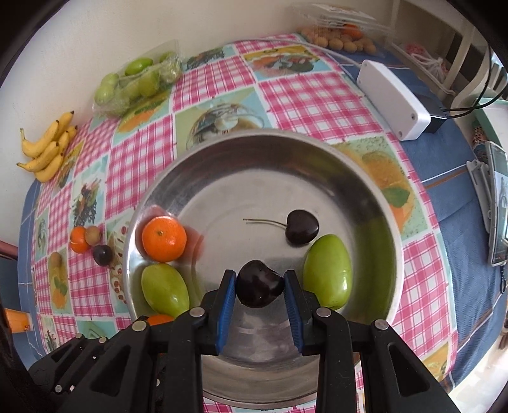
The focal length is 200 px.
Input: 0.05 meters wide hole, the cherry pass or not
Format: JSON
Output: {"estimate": true}
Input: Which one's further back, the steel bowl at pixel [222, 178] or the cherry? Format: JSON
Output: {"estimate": "steel bowl"}
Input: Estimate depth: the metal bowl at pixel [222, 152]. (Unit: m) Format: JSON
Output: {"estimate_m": 0.169}
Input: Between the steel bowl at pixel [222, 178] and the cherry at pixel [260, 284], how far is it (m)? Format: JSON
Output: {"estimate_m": 0.114}
